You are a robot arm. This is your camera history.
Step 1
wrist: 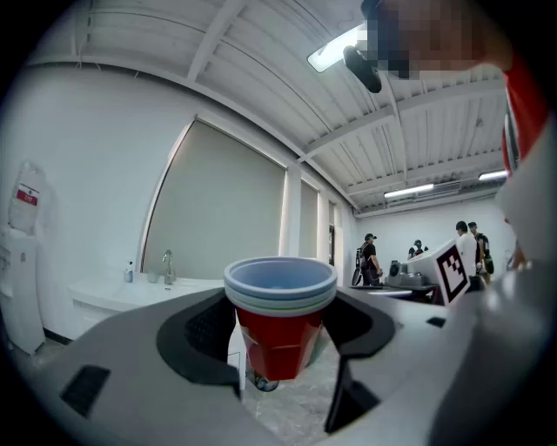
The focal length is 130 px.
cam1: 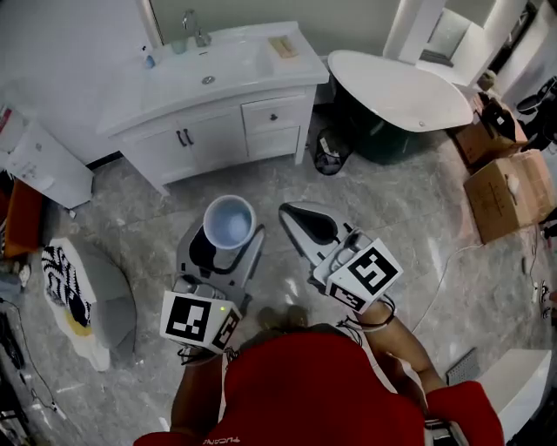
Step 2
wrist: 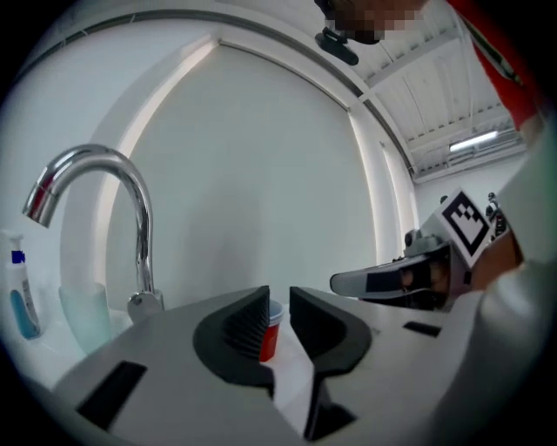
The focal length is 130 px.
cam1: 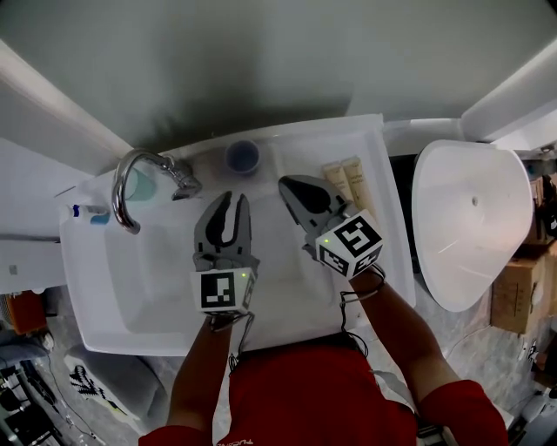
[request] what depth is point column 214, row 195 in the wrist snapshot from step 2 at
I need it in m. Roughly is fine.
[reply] 0.4
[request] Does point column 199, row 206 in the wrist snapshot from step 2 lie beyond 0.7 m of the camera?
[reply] nope
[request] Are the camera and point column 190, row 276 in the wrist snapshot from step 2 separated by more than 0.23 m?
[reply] yep
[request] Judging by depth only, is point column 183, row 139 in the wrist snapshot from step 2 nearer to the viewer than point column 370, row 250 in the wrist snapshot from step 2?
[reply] yep
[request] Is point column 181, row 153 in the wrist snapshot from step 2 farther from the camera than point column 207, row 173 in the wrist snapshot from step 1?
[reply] nope
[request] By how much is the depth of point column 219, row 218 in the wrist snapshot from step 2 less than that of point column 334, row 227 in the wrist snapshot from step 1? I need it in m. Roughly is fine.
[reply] 2.6
